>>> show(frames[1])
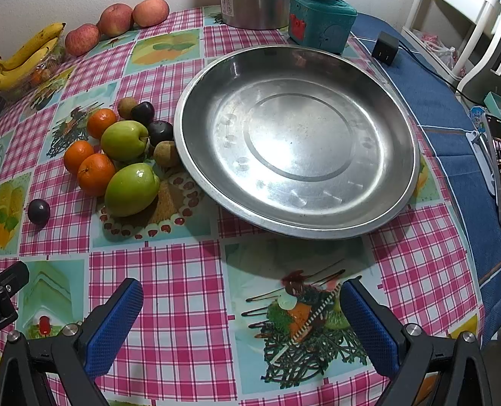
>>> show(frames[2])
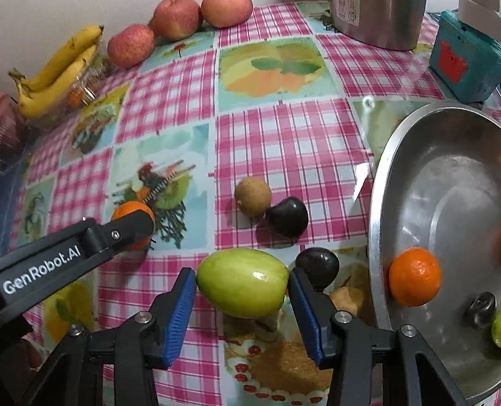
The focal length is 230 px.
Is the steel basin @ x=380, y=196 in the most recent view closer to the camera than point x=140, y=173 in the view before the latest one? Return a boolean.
true

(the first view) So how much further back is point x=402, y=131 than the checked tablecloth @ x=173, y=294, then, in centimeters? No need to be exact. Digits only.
4

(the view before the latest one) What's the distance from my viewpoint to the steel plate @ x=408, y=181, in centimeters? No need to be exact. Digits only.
17

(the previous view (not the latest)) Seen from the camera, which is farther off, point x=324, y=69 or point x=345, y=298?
point x=324, y=69

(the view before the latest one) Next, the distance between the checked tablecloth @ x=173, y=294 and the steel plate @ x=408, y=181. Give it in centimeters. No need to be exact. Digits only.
22

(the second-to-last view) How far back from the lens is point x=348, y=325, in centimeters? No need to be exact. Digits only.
14

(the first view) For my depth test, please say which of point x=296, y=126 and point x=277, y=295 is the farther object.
point x=296, y=126

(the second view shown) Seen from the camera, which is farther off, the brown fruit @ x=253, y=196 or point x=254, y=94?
point x=254, y=94

